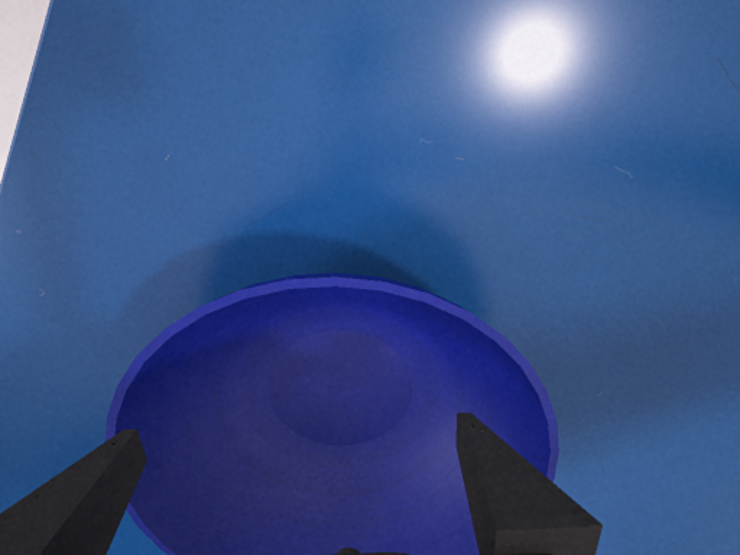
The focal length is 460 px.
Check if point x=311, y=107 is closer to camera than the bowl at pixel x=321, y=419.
Yes.
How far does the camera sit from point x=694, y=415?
22.1 cm.
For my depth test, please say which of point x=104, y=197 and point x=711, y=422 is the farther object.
Point x=711, y=422.
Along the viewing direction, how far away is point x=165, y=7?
14.4 cm.
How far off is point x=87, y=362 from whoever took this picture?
20.1 cm.
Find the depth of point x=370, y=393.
20.6 cm.
